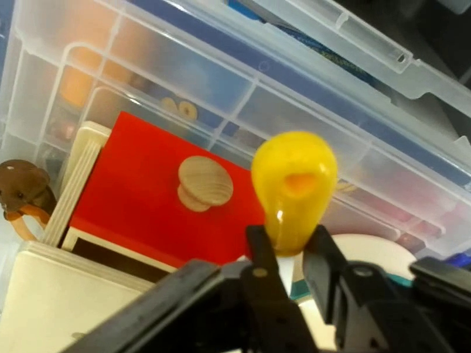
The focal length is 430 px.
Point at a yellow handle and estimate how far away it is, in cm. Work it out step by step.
Location: (294, 164)
Endpoints: (260, 202), (336, 180)
Size in the image = sqrt((336 - 260)^2 + (202 - 180)^2) = 79 px
Physical size ≈ 2.7 cm
Depth = focal length * physical size / size in the image = 430 * 2.7 / 79 = 14.7 cm
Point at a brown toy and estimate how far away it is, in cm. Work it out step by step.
Location: (26, 198)
Endpoints: (2, 207), (49, 187)
Size in the image = sqrt((49 - 2)^2 + (207 - 187)^2) = 51 px
Physical size ≈ 3.4 cm
Depth = focal length * physical size / size in the image = 430 * 3.4 / 51 = 28.7 cm
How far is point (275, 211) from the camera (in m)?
0.154
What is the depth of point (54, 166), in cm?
32.3
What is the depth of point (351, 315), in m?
0.120
